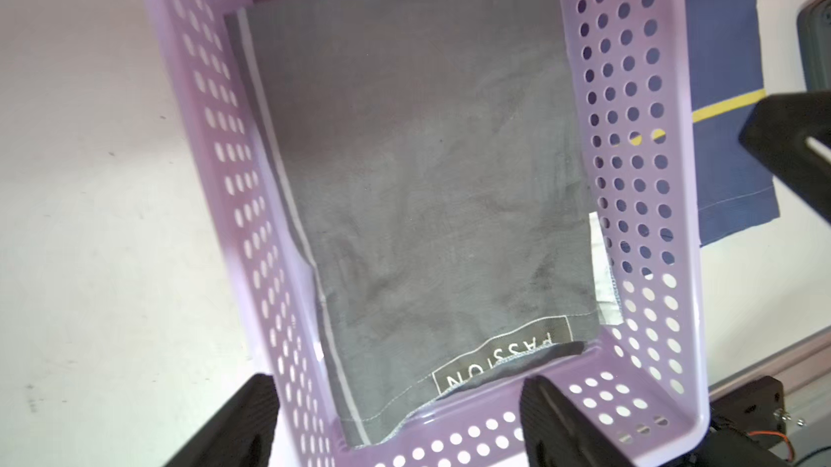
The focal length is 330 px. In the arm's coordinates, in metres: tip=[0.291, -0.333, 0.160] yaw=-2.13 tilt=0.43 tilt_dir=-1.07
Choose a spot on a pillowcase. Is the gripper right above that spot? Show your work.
Pillowcase: pixel (424, 172)
Going straight down, the gripper lands at: (355, 274)
Error right in the picture: about 0.044 m
Error up in the picture: about 0.059 m
Picture right, in the arm's axes = (cos(yaw), sin(yaw)) = (cos(-2.13), sin(-2.13)) = (-0.531, -0.848)
Picture up, in the arm's axes = (-sin(yaw), cos(yaw)) = (0.848, -0.531)
Move = error right * picture right + error up * picture up = 0.044 * (-0.531, -0.848) + 0.059 * (0.848, -0.531) = (0.027, -0.069) m
Target = tip + move = (0.291, -0.333) + (0.027, -0.069) = (0.318, -0.402) m
Distance to move = sqrt(0.027^2 + (-0.069)^2) = 0.074 m
Lined up (within 0.02 m)? 0.074 >= 0.02, so no
